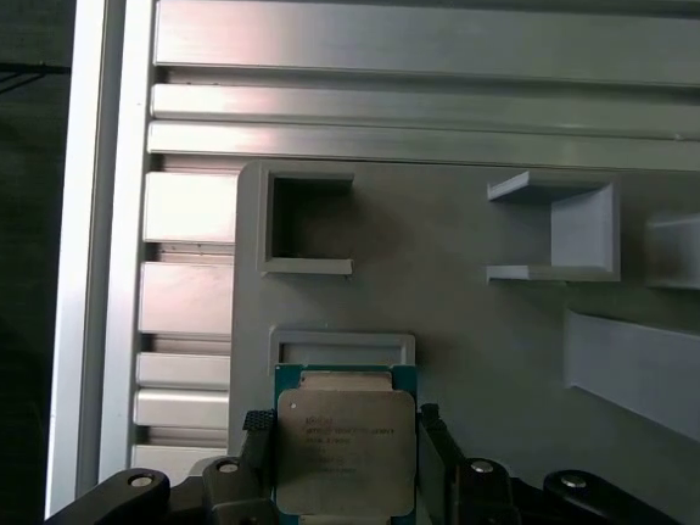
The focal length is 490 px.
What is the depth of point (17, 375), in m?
1.049
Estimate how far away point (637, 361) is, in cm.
16.2
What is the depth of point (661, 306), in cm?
20.4
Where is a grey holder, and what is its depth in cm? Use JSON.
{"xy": [583, 207], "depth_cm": 18.3}
